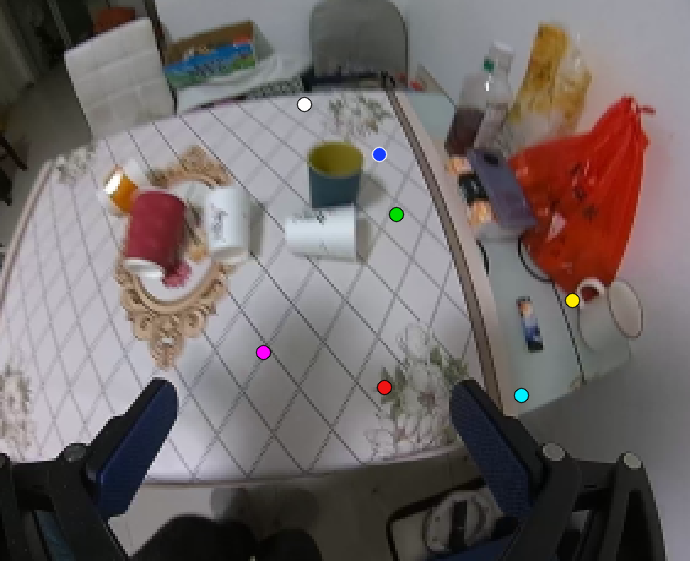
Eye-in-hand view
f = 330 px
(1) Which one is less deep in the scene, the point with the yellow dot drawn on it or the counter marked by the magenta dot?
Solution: the counter marked by the magenta dot
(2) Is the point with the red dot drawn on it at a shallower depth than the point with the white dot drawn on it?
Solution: yes
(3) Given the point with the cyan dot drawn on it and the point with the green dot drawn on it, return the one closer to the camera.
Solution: the point with the cyan dot drawn on it
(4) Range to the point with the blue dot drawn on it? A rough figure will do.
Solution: roughly 573 mm
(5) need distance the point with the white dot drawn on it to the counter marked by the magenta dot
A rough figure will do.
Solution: roughly 531 mm
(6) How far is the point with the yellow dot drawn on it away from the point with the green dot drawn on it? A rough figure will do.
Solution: roughly 347 mm
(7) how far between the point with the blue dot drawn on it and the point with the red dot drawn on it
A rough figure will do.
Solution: roughly 407 mm
